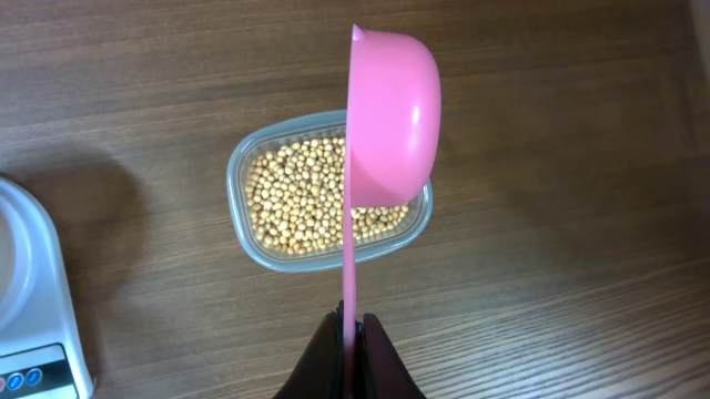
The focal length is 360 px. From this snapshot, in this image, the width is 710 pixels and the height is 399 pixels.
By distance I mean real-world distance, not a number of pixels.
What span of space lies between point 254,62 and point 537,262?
0.362m

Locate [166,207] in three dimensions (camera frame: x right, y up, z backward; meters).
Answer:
(-0.173, -0.008, -0.336)

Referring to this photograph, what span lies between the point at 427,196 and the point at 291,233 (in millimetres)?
116

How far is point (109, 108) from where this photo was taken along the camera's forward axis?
0.333 metres

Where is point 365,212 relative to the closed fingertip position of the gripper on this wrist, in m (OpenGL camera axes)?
(0.013, 0.023, -0.224)

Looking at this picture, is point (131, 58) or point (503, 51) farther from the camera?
point (503, 51)

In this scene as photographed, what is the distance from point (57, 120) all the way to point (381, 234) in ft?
1.029

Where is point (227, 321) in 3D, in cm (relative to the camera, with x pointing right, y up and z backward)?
(-11.7, -11.7, -34.0)

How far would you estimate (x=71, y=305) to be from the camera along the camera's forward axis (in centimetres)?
31.1

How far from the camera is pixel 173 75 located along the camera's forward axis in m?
0.343

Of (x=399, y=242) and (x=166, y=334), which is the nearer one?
(x=399, y=242)

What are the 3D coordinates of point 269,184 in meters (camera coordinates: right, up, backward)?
(-0.068, 0.012, -0.296)

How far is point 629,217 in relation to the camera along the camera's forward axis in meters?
0.407

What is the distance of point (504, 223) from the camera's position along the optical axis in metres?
0.385

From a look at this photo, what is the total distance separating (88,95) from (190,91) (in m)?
0.091

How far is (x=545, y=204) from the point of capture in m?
0.393

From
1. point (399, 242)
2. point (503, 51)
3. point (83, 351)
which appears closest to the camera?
point (399, 242)

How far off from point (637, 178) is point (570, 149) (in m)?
0.091

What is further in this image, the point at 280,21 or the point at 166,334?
the point at 280,21

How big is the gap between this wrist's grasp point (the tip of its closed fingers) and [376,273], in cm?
27.2

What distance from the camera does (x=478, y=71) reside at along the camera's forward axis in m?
0.389

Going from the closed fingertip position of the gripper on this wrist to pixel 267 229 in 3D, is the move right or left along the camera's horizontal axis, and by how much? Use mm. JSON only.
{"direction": "left", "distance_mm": 67}

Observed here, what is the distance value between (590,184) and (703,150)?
159mm

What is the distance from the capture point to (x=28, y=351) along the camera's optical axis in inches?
11.68

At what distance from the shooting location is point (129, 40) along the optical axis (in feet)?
1.111

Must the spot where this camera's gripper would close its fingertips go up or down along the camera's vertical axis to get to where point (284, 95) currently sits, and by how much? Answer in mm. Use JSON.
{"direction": "up", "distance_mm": 137}

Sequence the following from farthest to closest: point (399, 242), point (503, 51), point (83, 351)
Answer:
point (503, 51) > point (83, 351) > point (399, 242)
